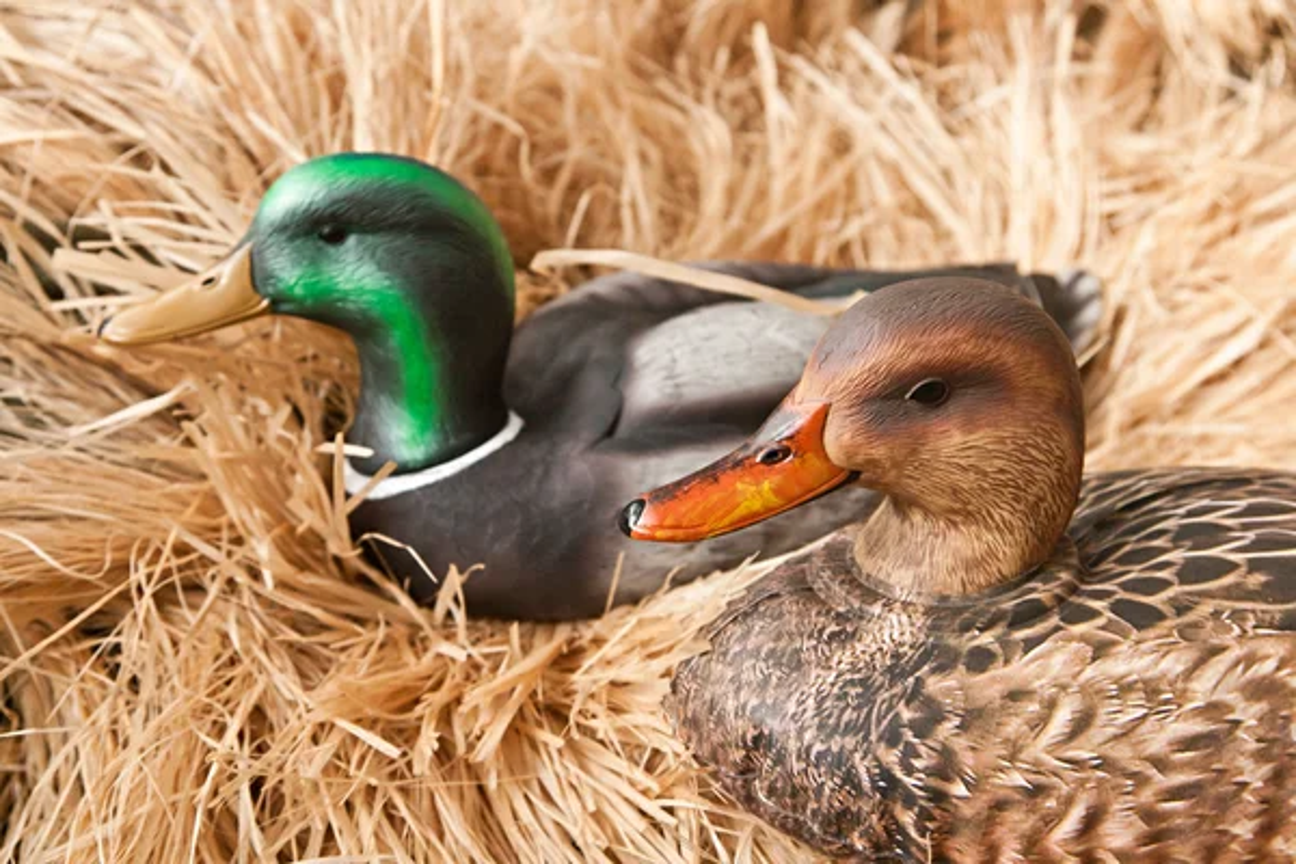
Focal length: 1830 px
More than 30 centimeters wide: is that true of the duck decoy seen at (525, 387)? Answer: no
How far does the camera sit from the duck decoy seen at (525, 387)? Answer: 70.2 centimeters
